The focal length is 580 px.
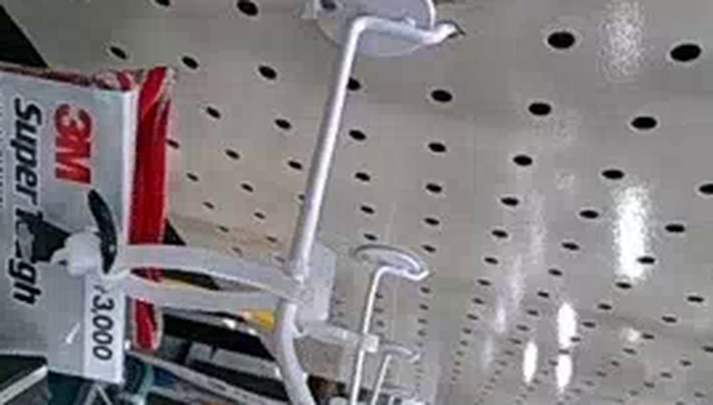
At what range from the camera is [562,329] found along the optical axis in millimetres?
340

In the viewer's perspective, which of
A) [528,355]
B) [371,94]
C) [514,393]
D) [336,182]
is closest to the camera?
[371,94]

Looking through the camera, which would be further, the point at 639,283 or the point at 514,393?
the point at 514,393

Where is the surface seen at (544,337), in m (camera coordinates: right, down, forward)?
(0.112, 0.081, 0.361)

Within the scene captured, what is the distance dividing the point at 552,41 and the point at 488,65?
18mm

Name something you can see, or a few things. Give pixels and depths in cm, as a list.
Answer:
- hook (323, 174): 13.2 cm

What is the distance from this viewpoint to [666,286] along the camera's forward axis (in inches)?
10.27

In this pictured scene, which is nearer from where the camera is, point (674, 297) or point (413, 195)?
point (413, 195)

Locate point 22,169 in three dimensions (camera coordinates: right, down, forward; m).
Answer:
(-0.077, -0.008, 0.126)

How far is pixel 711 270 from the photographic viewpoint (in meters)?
0.239

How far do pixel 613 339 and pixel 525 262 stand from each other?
0.101 meters

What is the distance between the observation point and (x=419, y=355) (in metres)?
0.474

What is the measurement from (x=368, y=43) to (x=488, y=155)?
67 mm

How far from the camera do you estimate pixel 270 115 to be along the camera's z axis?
0.212 metres

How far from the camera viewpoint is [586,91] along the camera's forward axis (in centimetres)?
16.5

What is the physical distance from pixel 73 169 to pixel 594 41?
0.131m

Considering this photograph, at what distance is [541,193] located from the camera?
21.7 cm

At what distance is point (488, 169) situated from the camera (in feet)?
0.695
